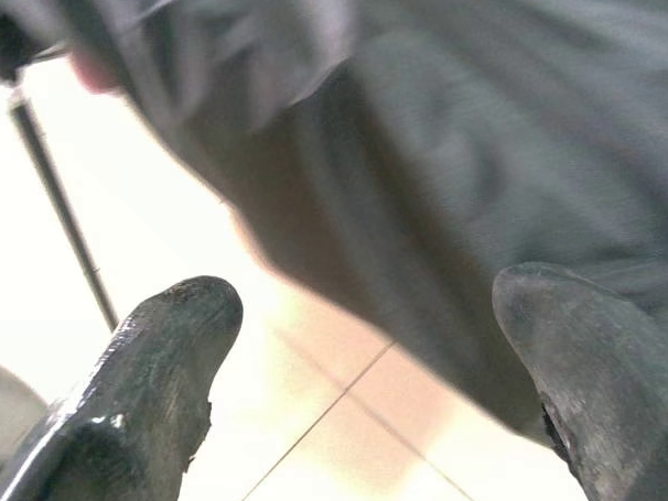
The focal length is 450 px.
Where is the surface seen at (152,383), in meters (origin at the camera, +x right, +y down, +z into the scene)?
(-0.025, 0.019, 0.062)

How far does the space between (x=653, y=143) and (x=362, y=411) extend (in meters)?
0.667

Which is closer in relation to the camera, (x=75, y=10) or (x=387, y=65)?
(x=387, y=65)

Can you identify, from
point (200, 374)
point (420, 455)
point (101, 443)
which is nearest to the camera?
point (101, 443)

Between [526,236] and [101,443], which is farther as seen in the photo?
[526,236]

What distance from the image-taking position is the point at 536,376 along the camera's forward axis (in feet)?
0.283

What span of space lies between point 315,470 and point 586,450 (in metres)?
0.649

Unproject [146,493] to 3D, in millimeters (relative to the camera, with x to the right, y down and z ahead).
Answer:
(-26, 33, 61)

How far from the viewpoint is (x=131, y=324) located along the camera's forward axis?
0.224 ft

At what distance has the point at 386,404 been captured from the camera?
2.229ft

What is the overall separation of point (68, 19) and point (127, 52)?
3.9 cm

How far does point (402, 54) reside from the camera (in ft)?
0.383

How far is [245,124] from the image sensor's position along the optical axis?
13.4 cm

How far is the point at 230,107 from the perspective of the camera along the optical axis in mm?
137

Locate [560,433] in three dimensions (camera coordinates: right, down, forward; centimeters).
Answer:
(4.1, 3.3, 8.0)

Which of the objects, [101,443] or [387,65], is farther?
[387,65]

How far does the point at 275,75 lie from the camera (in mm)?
128

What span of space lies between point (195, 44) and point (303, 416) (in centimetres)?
64.1

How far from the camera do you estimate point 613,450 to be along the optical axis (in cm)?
6.5

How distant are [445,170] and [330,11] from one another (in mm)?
61

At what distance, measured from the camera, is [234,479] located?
62.6 cm

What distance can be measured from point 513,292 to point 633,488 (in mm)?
38

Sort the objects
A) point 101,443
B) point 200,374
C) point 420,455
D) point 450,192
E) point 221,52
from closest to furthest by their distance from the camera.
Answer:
point 101,443 < point 200,374 < point 450,192 < point 221,52 < point 420,455
